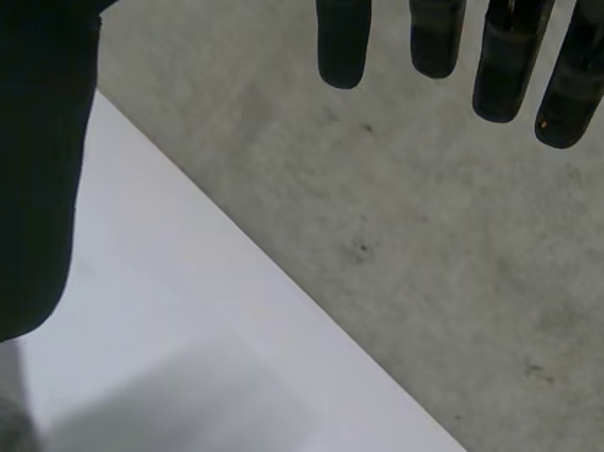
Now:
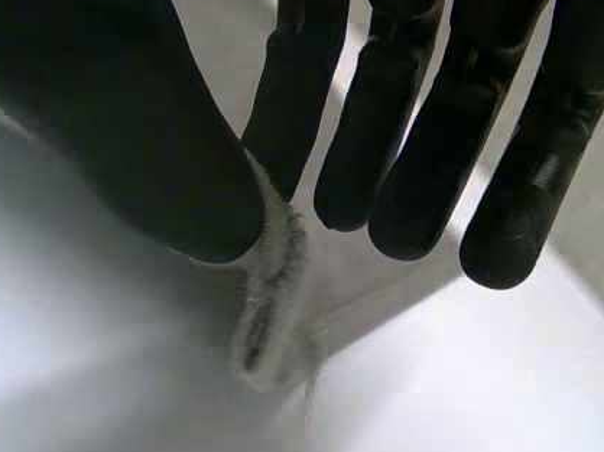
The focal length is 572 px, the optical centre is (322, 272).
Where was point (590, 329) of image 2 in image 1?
out of view
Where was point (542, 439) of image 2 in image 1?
out of view
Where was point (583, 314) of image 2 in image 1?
[417, 436]
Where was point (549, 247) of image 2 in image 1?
[376, 362]
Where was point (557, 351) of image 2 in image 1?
out of view
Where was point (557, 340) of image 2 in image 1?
out of view
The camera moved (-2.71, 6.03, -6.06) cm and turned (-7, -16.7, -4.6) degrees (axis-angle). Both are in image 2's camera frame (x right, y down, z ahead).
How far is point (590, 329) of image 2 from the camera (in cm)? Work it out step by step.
In image 1: out of view, so can't triangulate
Depth by eye ≈ 53.5 cm
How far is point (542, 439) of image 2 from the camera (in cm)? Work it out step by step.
In image 1: out of view, so can't triangulate
Depth by eye ≈ 35.9 cm
